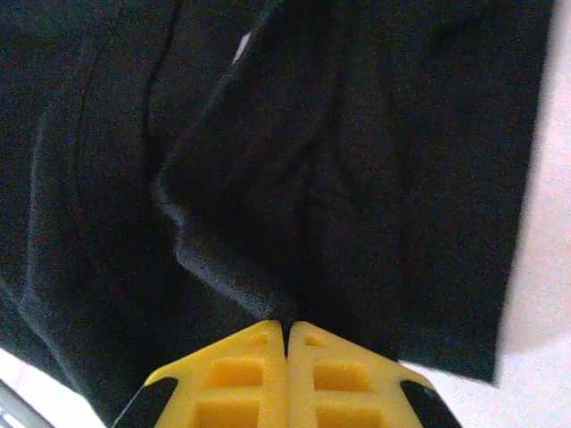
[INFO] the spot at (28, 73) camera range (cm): 19
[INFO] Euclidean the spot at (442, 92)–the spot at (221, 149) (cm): 8
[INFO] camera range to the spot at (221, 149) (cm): 14
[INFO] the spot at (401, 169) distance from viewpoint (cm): 12
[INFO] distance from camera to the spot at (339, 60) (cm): 12
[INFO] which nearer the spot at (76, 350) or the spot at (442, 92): spot at (442, 92)
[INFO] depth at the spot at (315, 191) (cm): 13
